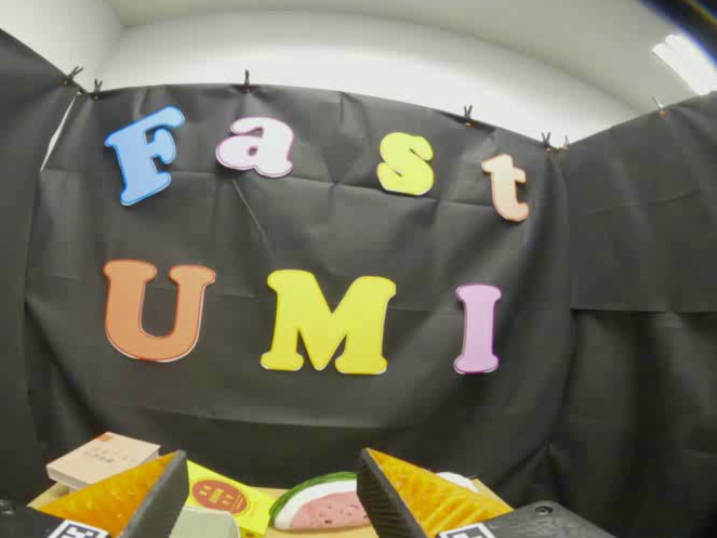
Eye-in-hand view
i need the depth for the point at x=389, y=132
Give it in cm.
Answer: 106.7 cm.
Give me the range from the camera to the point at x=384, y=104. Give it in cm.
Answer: Estimated at 109.0 cm.
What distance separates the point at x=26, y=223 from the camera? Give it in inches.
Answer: Around 26.1 in.
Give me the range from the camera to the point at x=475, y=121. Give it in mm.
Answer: Depth: 1169 mm.
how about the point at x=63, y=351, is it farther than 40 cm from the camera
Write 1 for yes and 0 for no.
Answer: 1
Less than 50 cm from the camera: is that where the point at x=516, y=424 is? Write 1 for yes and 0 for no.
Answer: 0
